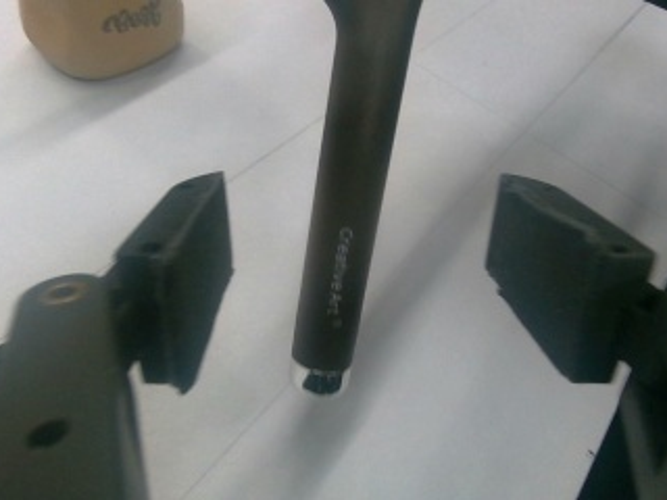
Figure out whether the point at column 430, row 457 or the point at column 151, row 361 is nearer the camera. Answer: The point at column 151, row 361.
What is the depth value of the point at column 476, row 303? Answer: 211 mm.
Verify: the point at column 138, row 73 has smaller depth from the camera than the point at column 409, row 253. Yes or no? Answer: No.
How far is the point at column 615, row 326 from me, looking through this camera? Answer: 80 mm.
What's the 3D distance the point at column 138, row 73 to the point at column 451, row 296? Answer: 216 mm.
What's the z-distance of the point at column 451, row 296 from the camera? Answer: 211 mm.
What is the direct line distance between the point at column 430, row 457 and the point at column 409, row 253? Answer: 92 mm.
